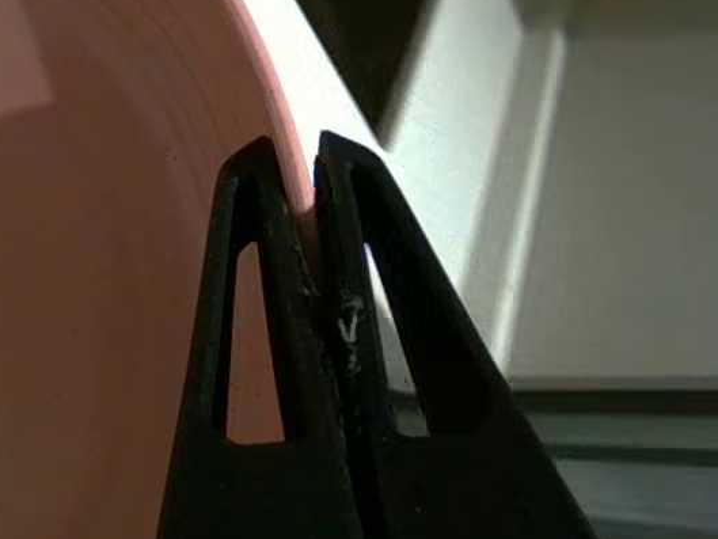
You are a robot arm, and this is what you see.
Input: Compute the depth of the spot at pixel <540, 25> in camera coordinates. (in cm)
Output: 102.5 cm.
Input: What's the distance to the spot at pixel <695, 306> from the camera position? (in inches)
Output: 26.2 in.
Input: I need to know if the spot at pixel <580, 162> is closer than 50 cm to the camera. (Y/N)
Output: N.
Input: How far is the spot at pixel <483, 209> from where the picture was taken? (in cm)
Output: 83.6 cm.
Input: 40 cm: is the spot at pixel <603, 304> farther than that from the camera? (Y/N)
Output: Y.
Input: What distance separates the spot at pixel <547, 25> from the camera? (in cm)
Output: 102.3 cm.
